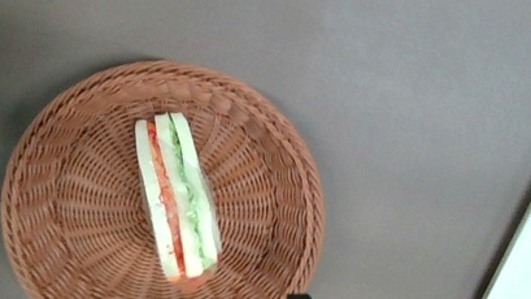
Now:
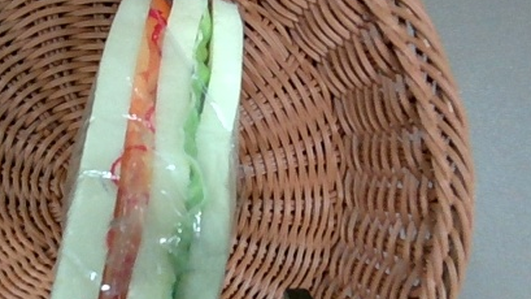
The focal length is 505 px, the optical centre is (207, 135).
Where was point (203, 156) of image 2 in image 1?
[189, 180]
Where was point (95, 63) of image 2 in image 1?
[133, 155]
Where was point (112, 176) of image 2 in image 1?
[160, 200]
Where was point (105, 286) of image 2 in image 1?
[173, 237]
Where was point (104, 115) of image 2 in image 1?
[148, 180]
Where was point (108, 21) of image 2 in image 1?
[132, 136]
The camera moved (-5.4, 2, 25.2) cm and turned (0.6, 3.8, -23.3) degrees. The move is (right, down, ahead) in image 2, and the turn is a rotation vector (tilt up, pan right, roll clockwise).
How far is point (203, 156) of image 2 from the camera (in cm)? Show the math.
In image 1: (189, 180)
Lens distortion: small
Corrected for the turn = (189, 180) rotated by (-0.6, -3.8, 23.3) degrees = (139, 168)
Disparity in x = 139 - 203 = -64 px
Pixels from centre = 139 - 207 = -68 px
Depth = (focal length * move right - pixels from centre * move ahead) / disparity = (505 * (-5.4) - (-68) * 25.2) / (-64) = (-2727 - (-1713.6)) / (-64) = -1013.4 / (-64) = 15.8 cm
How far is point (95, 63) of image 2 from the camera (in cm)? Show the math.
In image 1: (133, 155)
Lens distortion: small
Corrected for the turn = (133, 155) rotated by (-0.6, -3.8, 23.3) degrees = (96, 122)
Disparity in y = 122 - 63 = 59 px
Pixels from centre = 122 - 135 = -13 px
Depth = (focal length * move down - pixels from centre * move ahead) / disparity = (505 * 2 - (-13) * 25.2) / 59 = (1010 - (-327.6)) / 59 = 1337.6 / 59 = 22.7 cm
